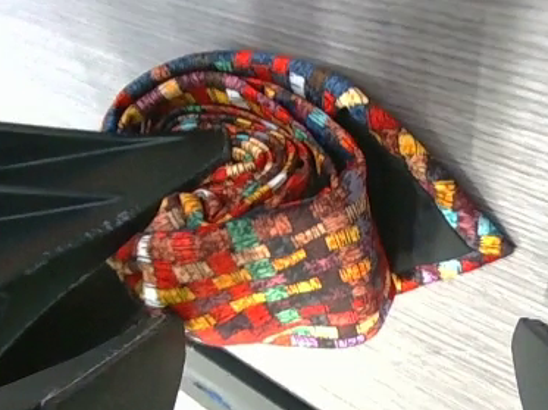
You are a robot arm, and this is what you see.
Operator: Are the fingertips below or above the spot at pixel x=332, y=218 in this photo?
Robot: Below
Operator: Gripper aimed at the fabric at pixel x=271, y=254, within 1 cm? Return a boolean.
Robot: False
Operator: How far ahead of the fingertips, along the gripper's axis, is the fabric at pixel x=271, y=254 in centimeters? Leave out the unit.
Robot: 1
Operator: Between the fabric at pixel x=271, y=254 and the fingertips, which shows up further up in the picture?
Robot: The fabric at pixel x=271, y=254
